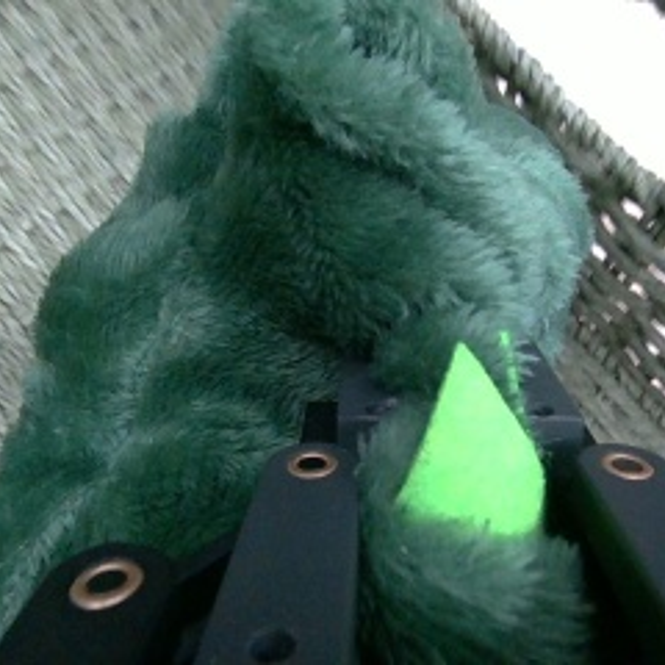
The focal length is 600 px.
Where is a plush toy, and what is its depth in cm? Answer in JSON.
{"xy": [333, 261], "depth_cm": 9.1}
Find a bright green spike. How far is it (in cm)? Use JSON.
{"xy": [472, 450], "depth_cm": 7.5}
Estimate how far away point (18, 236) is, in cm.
18.3
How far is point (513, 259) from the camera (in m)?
0.091
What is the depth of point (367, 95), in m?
0.088
